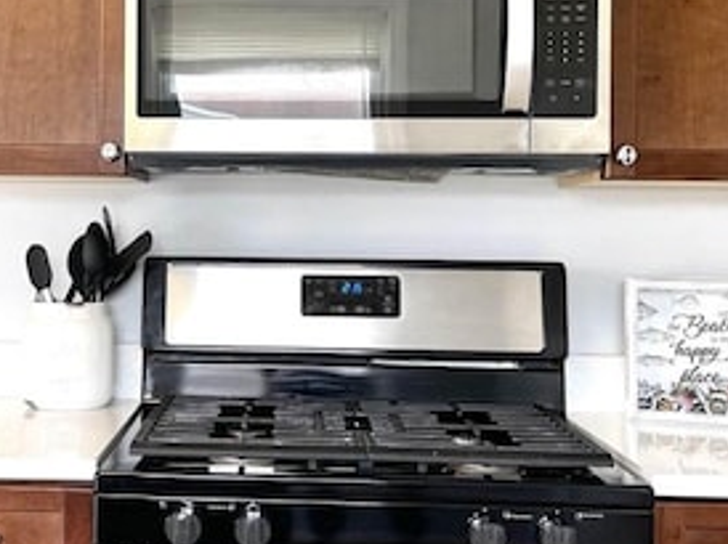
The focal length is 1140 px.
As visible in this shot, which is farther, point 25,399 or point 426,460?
point 25,399

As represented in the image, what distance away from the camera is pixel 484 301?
2.20 metres

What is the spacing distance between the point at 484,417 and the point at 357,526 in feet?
1.71

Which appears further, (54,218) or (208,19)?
(54,218)

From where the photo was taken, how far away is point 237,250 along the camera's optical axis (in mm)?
2230

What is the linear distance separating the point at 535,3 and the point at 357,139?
35cm

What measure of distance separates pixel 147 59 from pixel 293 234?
545 mm

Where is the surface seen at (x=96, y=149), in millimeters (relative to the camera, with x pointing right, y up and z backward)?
(-452, 207, -1881)

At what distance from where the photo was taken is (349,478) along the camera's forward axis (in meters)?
1.63

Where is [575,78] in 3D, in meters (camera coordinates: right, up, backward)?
(0.33, 0.31, -1.86)

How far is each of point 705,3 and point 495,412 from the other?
0.80 metres

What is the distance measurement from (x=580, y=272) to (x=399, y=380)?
42 centimetres

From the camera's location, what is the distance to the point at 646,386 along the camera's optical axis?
2.17 metres

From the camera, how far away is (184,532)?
1.57m

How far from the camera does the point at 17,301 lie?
86.7 inches

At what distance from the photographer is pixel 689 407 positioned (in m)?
2.16

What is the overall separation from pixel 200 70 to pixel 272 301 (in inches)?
20.3

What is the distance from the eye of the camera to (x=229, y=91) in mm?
1832

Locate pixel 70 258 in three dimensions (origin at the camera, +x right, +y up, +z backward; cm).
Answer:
(-55, 2, -208)

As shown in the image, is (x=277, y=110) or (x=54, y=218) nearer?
(x=277, y=110)

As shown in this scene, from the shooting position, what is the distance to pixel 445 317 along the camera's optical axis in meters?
2.19
